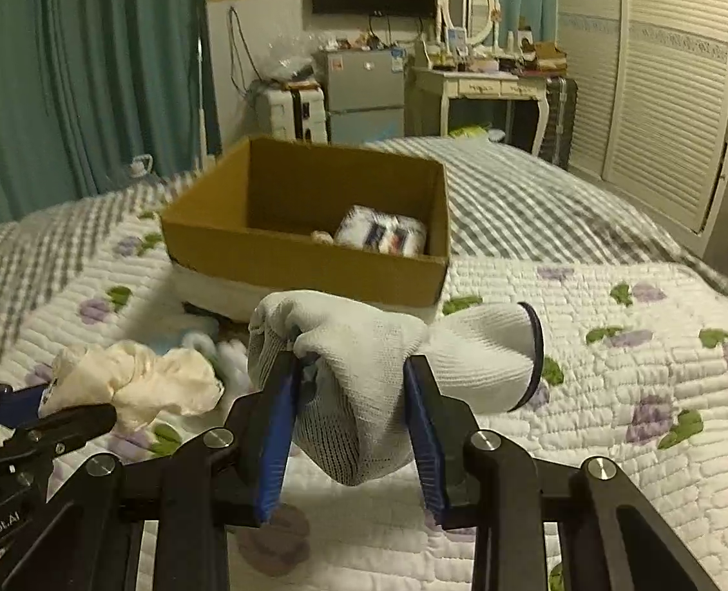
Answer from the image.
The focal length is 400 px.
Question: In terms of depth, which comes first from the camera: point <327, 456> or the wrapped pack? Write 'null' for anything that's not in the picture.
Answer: point <327, 456>

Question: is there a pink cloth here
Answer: no

